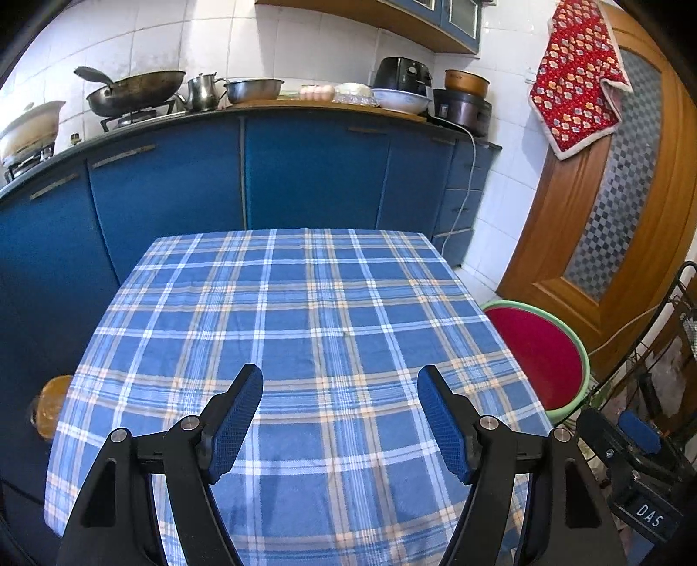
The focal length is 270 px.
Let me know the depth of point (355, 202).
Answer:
32.7 inches
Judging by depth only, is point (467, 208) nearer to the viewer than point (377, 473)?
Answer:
no
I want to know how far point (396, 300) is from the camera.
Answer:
14.5 inches
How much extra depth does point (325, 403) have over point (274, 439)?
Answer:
1.3 inches
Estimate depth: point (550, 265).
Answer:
40.3 inches
